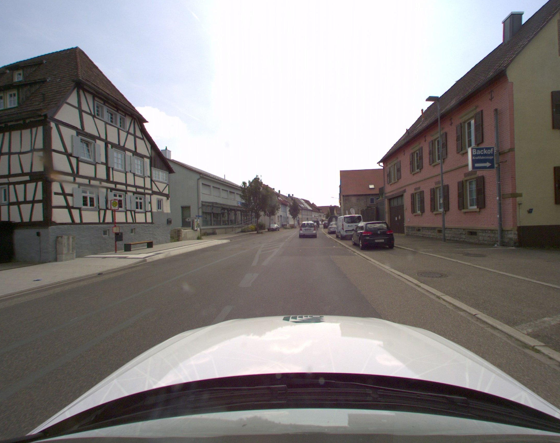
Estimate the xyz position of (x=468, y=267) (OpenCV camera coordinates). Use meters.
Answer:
(5.62, 1.37, 7.00)

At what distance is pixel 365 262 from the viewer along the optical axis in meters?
9.24

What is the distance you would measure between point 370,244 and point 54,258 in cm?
1503

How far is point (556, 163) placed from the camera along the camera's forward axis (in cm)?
943

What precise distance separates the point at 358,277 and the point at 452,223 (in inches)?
418

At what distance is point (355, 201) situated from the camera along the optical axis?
52670mm

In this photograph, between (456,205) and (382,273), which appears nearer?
(382,273)

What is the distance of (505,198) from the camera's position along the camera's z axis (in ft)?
32.7

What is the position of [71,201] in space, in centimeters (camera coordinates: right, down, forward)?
(-1027, -100, 1338)

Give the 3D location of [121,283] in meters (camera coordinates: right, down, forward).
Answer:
(-4.37, 1.71, 7.39)

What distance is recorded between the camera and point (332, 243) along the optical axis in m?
18.7

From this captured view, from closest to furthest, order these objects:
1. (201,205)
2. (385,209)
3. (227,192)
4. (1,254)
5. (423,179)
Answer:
(1,254)
(423,179)
(385,209)
(201,205)
(227,192)

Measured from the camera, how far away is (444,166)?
47.3ft

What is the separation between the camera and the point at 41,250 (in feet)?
40.8

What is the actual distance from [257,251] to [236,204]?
1286 inches

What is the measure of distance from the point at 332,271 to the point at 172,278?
4.74m

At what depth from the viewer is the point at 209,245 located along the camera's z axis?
1984cm

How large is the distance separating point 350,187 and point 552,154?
44.9m

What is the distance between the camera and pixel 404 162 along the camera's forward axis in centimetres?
2012

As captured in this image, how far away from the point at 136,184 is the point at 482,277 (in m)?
19.5

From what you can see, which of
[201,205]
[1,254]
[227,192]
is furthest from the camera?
[227,192]

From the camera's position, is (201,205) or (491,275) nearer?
(491,275)

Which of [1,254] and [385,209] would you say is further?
[385,209]
